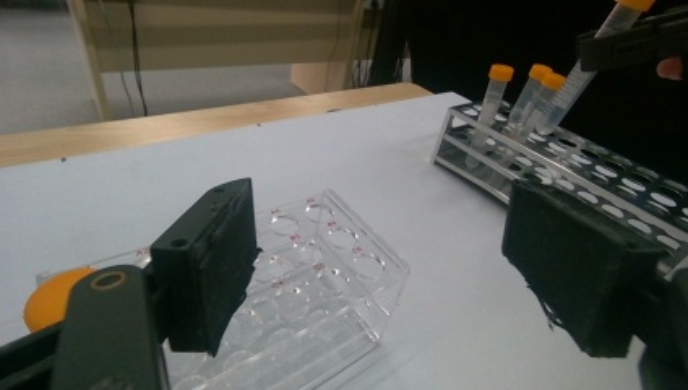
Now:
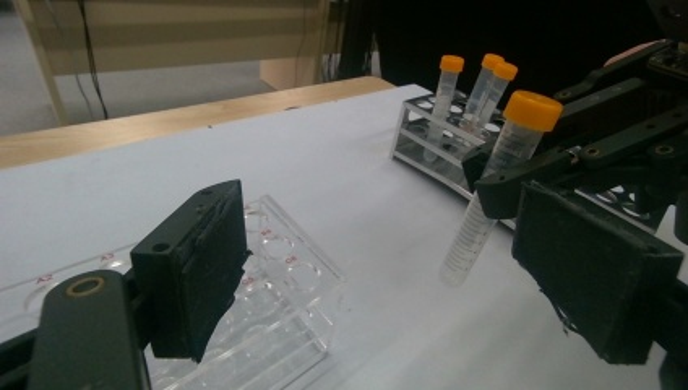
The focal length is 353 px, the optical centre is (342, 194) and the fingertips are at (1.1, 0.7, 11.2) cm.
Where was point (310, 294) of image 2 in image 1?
[375, 284]
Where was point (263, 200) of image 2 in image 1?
[326, 194]
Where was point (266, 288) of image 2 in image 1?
[334, 275]
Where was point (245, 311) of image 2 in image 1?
[305, 298]
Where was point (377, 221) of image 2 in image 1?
[421, 222]
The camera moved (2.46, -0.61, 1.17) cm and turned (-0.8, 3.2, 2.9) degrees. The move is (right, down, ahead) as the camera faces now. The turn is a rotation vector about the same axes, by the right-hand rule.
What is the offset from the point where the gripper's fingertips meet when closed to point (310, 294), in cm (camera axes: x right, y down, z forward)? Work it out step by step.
In image 1: (375, 284)
Lens distortion: small
With the camera's turn undone = (375, 284) rotated by (0.8, -3.2, -2.9) degrees = (359, 277)
Shift in x = 359 - 310 = 49 px
Pixels from centre = 359 - 342 = 17 px
Depth = (focal length * move right - pixels from centre * move ahead) / shift = (353 * 2.46 - 17 * 1.17) / 49 = (868.38 - 19.89) / 49 = 848.49 / 49 = 17.3 cm
Right of the camera = (x - centre x) * depth / focal length = (310 - 342) * 17.3 / 353 = -1.6 cm
Down from the camera = (y - centre y) * depth / focal length = (294 - 194) * 17.3 / 353 = 4.9 cm
From the fingertips = (right, down, depth) - fingertips = (-1.6, 4.9, 17.3) - (1.1, 0.7, 11.2) = (-2.7, 4.2, 6.1) cm
Between the fingers? no
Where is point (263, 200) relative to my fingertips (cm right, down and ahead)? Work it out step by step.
In image 1: (326, 194)
Lens distortion: small
With the camera's turn undone = (326, 194) rotated by (0.8, -3.2, -2.9) degrees = (306, 190)
Shift in x = 306 - 263 = 43 px
Pixels from centre = 306 - 342 = -36 px
Depth = (focal length * move right - pixels from centre * move ahead) / shift = (353 * 2.46 - (-36) * 1.17) / 43 = (868.38 - (-42.12)) / 43 = 910.5 / 43 = 21.2 cm
Right of the camera = (x - centre x) * depth / focal length = (263 - 342) * 21.2 / 353 = -4.7 cm
Down from the camera = (y - centre y) * depth / focal length = (200 - 194) * 21.2 / 353 = 0.4 cm
From the fingertips = (right, down, depth) - fingertips = (-4.7, 0.4, 21.2) - (1.1, 0.7, 11.2) = (-5.8, -0.3, 10.0) cm
Between the fingers? no
